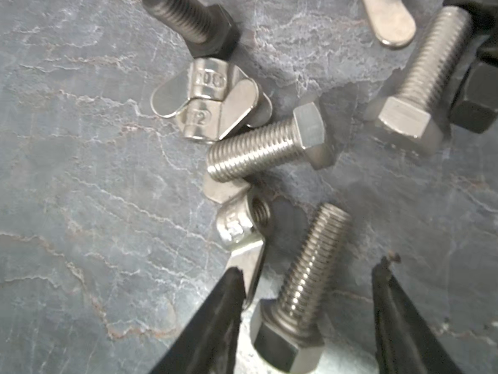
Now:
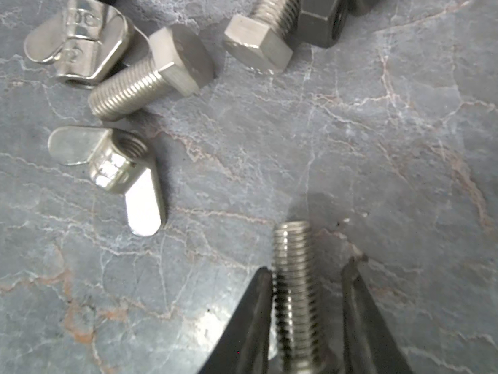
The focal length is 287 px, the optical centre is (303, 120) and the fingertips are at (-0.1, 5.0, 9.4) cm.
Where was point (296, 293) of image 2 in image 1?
out of view
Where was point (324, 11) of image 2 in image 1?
[494, 102]
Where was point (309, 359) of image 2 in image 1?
out of view
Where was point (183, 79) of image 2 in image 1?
[321, 154]
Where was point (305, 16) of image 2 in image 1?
[469, 104]
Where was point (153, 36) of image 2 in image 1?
[296, 112]
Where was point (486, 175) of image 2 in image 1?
out of view
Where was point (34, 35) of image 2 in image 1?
[159, 90]
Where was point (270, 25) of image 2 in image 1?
[422, 106]
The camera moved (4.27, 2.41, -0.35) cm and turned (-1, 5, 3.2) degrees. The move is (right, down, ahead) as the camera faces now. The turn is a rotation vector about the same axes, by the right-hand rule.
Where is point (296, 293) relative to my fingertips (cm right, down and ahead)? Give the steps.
In image 1: out of view, so can't triangulate
Depth by eye: about 9.1 cm
Right of the camera: about -0.2 cm
Down from the camera: about 5.2 cm
Offset = (right, down, depth) - fingertips = (-0.2, 5.2, 9.1) - (-0.1, 5.0, 9.4) = (-0.1, 0.2, -0.3) cm
Would closing now pinch that exact spot? yes
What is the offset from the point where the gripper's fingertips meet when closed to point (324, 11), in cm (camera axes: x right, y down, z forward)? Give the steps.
In image 1: (494, 102)
Lens distortion: small
With the camera's turn undone = (494, 102) rotated by (1, -5, -3.2) degrees = (459, 89)
Disparity in x = 459 - 324 = 135 px
Pixels from centre = 459 - 303 = 156 px
Depth = (focal length * move right - pixels from centre * move ahead) / disparity = (287 * 4.27 - 156 * (-0.35)) / 135 = (1225.49 - (-54.6)) / 135 = 1280.09 / 135 = 9.5 cm
Right of the camera: about 0.7 cm
Down from the camera: about -3.4 cm
Offset = (right, down, depth) - fingertips = (0.7, -3.4, 9.5) - (-0.1, 5.0, 9.4) = (0.8, -8.4, 0.1) cm
Would closing now pinch that exact spot? no
